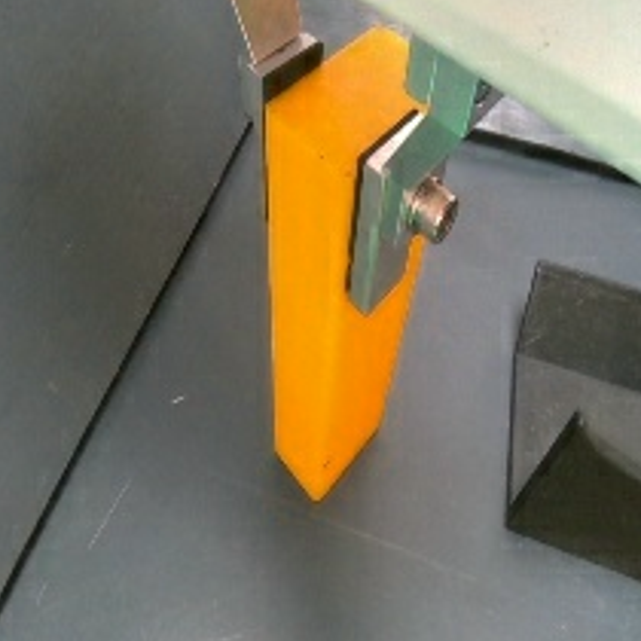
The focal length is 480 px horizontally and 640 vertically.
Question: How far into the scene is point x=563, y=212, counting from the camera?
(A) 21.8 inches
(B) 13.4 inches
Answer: B

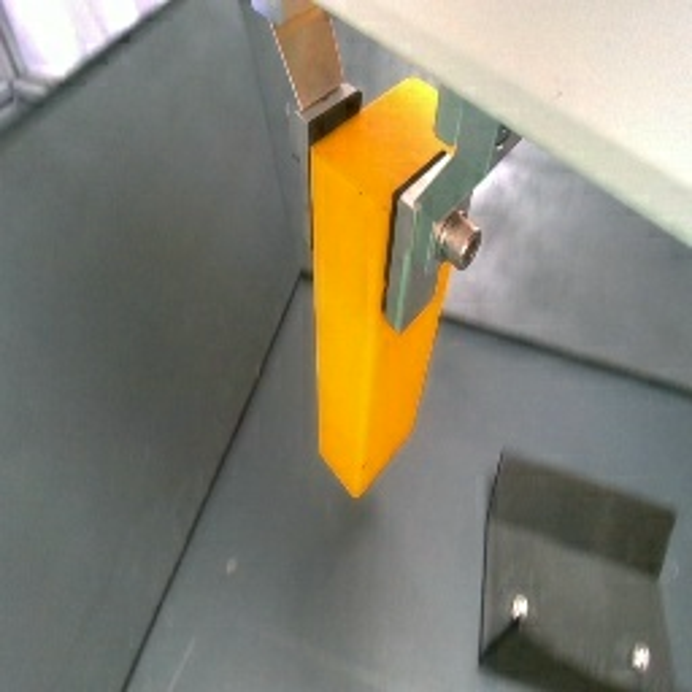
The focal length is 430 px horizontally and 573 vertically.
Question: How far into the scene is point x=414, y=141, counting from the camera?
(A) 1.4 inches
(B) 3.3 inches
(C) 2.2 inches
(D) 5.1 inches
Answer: D

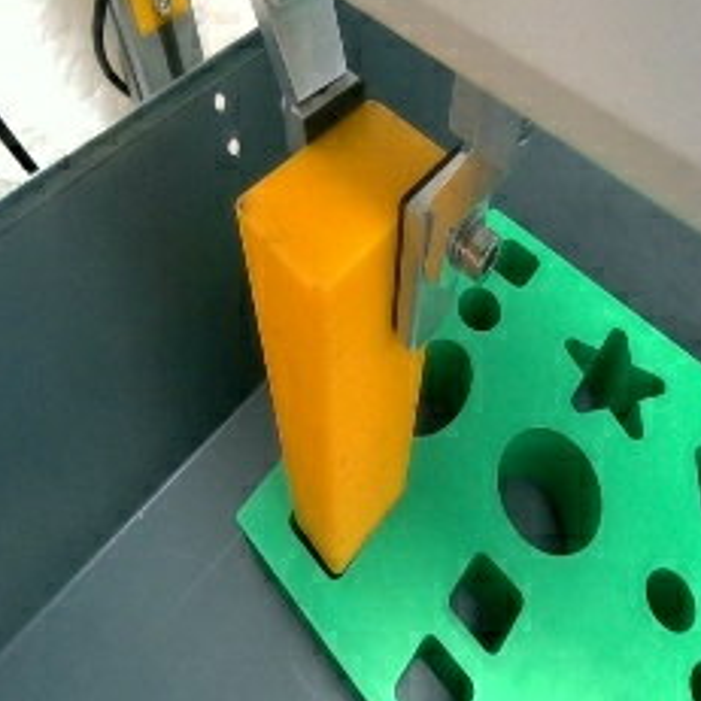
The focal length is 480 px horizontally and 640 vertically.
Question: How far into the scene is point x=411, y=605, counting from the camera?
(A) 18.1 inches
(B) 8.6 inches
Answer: B

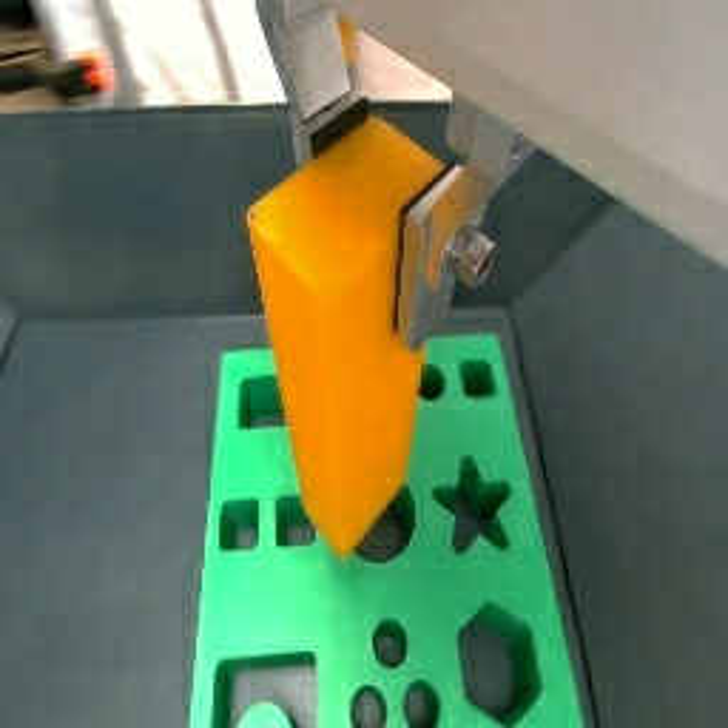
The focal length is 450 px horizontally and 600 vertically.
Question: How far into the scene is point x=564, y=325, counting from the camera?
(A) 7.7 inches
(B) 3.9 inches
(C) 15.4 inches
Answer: C

